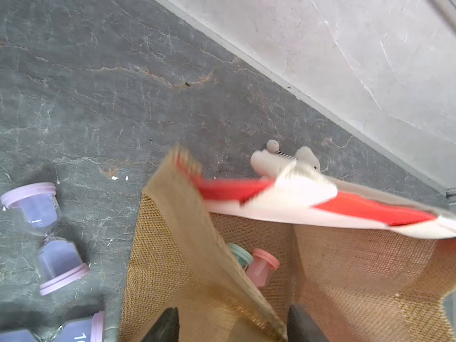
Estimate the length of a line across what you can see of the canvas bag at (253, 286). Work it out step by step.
Real size ~ 29.9 cm
Opposite edges: (128, 269), (445, 313)
Apparent size = sqrt((445 - 128)**2 + (313 - 269)**2) = 320 px
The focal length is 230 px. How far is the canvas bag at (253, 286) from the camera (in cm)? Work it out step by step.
Depth = focal length * real size / apparent size = 230 * 29.9 / 320 = 21.5 cm
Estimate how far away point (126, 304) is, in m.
0.27
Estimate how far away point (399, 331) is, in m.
0.18
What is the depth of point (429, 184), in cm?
62.1
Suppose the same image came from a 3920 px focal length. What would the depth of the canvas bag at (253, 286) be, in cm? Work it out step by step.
Depth = focal length * real size / apparent size = 3920 * 29.9 / 320 = 366.3 cm
